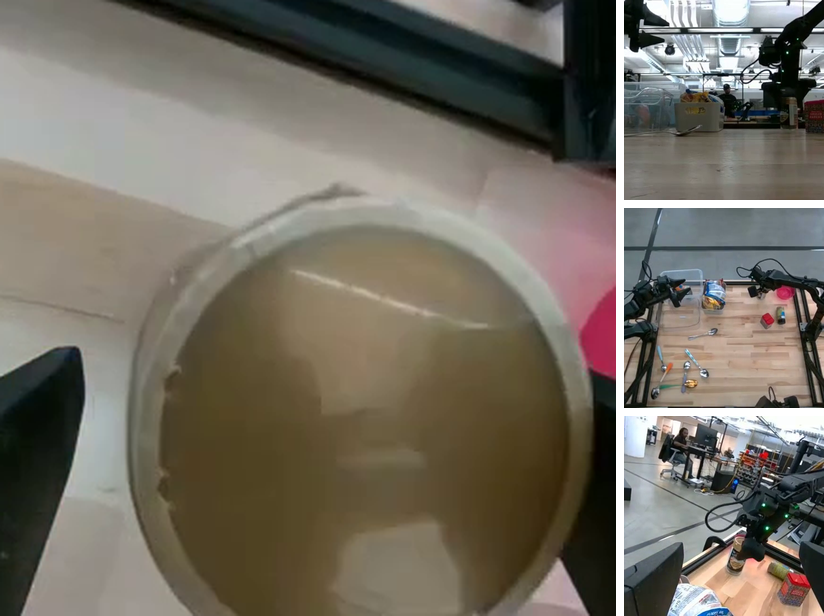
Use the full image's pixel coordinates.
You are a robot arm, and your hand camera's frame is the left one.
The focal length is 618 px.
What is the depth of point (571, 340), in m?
0.076
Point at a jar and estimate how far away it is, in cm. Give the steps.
Position in the image: (361, 401)
Edges: (129, 401), (590, 401)
Span in pixels = 590 − 129 = 461 px
Actual span ≈ 5.9 cm
Depth = focal length × actual span / span in pixels = 618 × 5.9 / 461 = 7.9 cm
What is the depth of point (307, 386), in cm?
7.3
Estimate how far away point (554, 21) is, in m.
0.191
